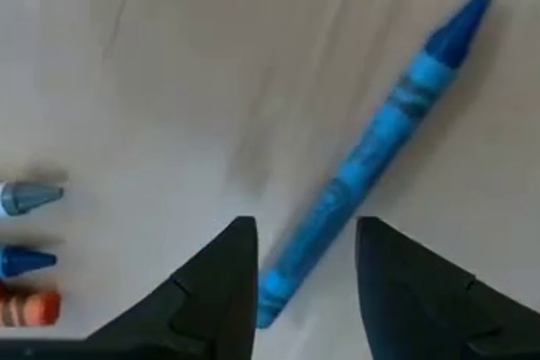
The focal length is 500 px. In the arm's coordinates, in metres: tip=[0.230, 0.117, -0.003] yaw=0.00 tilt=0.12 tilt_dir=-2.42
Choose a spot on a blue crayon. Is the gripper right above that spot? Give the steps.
Blue crayon: pixel (386, 149)
Going straight down, the gripper lands at: (313, 226)
Offset right in the picture ≈ 0.014 m
Offset up in the picture ≈ 0.021 m
Picture right, in the arm's axes = (cos(yaw), sin(yaw)) = (cos(0.00), sin(0.00)) = (1.000, 0.000)
Picture up, in the arm's axes = (-sin(yaw), cos(yaw)) = (0.000, 1.000)
Move = offset right * picture right + offset up * picture up = 0.014 * (1.000, 0.000) + 0.021 * (0.000, 1.000) = (0.014, 0.021) m
Goal = tip + move = (0.230, 0.117) + (0.014, 0.021) = (0.244, 0.138) m
Distance to move = sqrt(0.014^2 + 0.021^2) = 0.025 m
Lined up (within 0.02 m)? 0.025 >= 0.02, so no
